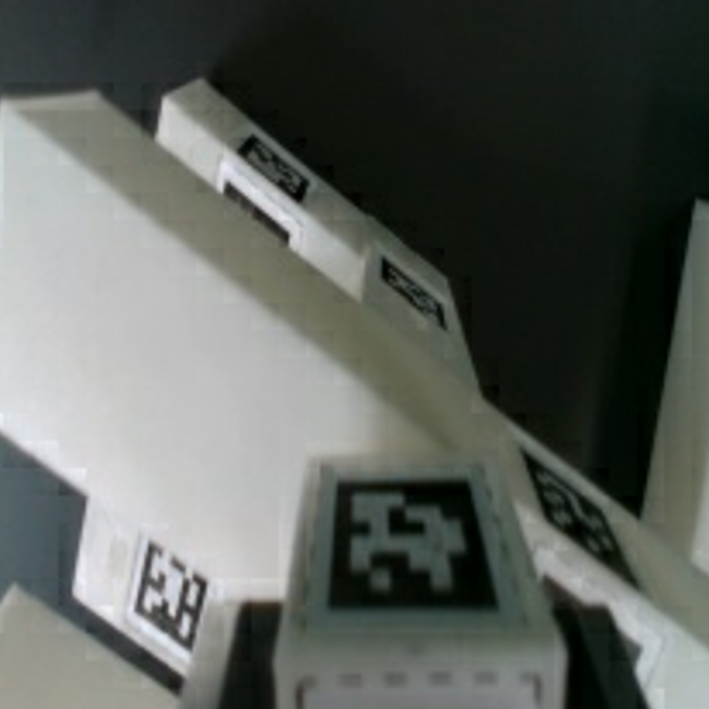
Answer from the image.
1. Can you measure point 104,480 to point 524,345? Measure in mm. Tell me briefly.
It's about 141 mm.
2. what's the real distance point 686,545 to point 252,314
Measure in mm. Tell me briefly.
That's roughly 145 mm.
3. depth of point 686,545
Measure in mm. Tell me briefly.
Around 165 mm.
4. How much greater is the camera distance to point 524,345 than to point 104,480? Measure in mm. Tell me briefly.
I'd say 95 mm.
5. So which is further, point 139,445 or point 5,665? Tell me briefly.
That's point 5,665.
6. Depth estimate for point 5,676, please. Measure in mm. Tell me briefly.
Looks like 118 mm.
7. Tell me the distance between the camera and point 252,314. Measure in mm. Tell me briefly.
Roughly 90 mm from the viewpoint.
